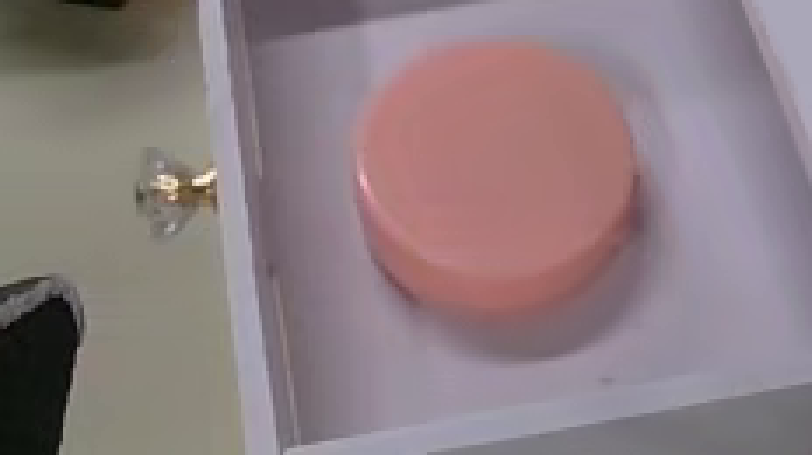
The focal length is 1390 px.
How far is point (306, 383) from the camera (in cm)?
25.7
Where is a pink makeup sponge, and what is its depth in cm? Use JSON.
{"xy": [491, 148], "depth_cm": 26.4}
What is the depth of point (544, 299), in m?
0.258
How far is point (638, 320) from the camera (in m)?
0.258
